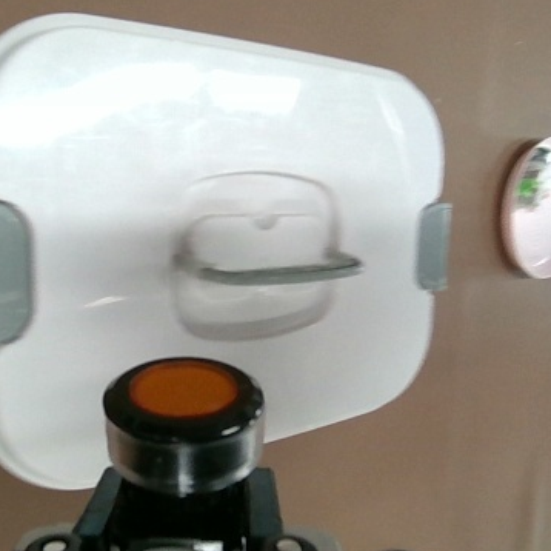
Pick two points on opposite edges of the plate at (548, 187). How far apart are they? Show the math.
Actual span ≈ 18.2 cm
Edges: (546, 139), (546, 277)
Apparent span = 277 − 139 = 138 px
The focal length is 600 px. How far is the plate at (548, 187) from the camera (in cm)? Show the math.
Distance from the camera = focal length × actual span ÷ apparent span = 600 × 18.2 ÷ 138 = 79.1 cm
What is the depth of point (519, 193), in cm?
73.5
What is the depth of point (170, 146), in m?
0.307
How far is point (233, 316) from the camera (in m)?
0.348
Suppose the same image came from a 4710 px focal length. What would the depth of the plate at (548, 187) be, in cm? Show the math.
Distance from the camera = focal length × actual span ÷ apparent span = 4710 × 18.2 ÷ 138 = 621.2 cm
